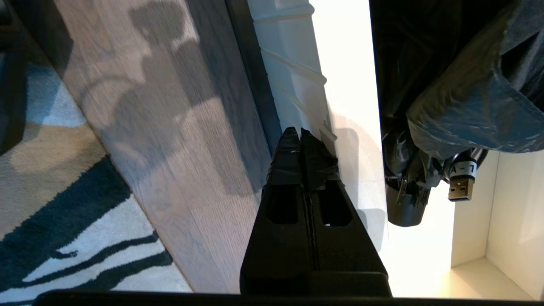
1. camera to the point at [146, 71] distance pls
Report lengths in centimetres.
Roughly 45.7 cm.
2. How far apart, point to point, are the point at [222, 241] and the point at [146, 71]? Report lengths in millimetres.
Approximately 392 mm.
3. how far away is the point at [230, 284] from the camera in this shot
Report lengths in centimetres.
The depth is 68.6 cm.
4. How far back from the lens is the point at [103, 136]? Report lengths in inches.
18.9 in or so.
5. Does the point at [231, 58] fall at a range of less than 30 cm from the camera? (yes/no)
no
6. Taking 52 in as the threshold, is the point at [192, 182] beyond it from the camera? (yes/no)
no
